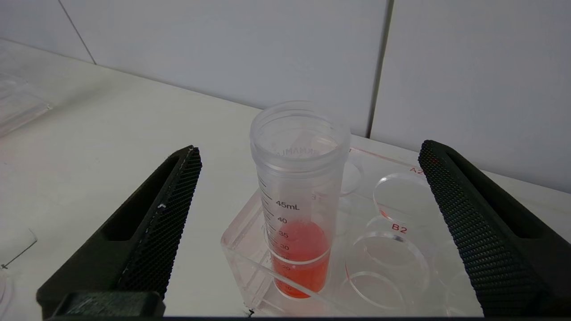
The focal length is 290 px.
How much distance separates the camera from pixel (212, 250)?
Approximately 19.5cm
Depth to pixel (134, 117), please.
Approximately 31.4cm
Which one is closer to the lens, pixel (261, 300) or pixel (185, 83), in this image?
Pixel (261, 300)
How far away does pixel (136, 33) sit from the point where this was shot?
Approximately 33.0cm
Pixel (261, 300) is how far from pixel (228, 159)?
Approximately 12.8cm
From where this photo was taken, how far away is pixel (136, 108)?
Approximately 32.7cm
